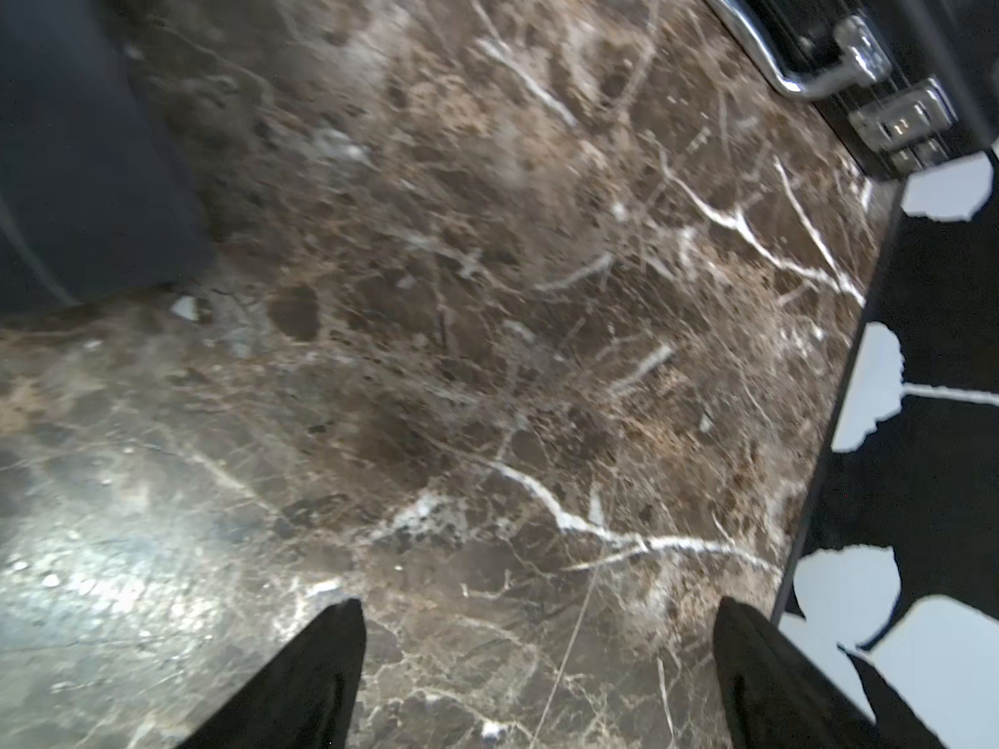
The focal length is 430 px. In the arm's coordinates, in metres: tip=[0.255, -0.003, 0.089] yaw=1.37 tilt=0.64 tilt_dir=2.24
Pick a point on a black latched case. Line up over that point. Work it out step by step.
Black latched case: at (897, 53)
Going straight down, the gripper lands at: (445, 511)
Gap right in the picture: about 0.214 m
Gap up in the picture: about 0.203 m
Picture right, in the arm's axes = (cos(yaw), sin(yaw)) = (cos(1.37), sin(1.37)) = (0.199, 0.980)
Picture up, in the arm's axes = (-sin(yaw), cos(yaw)) = (-0.980, 0.199)
Move = gap right * picture right + gap up * picture up = 0.214 * (0.199, 0.980) + 0.203 * (-0.980, 0.199) = (-0.156, 0.250) m
New position = tip + move = (0.255, -0.003) + (-0.156, 0.250) = (0.099, 0.247) m
Distance to move = sqrt((-0.156)^2 + 0.250^2) = 0.295 m
Lined up to begin with (within 0.02 m)? 0.295 >= 0.02, so no
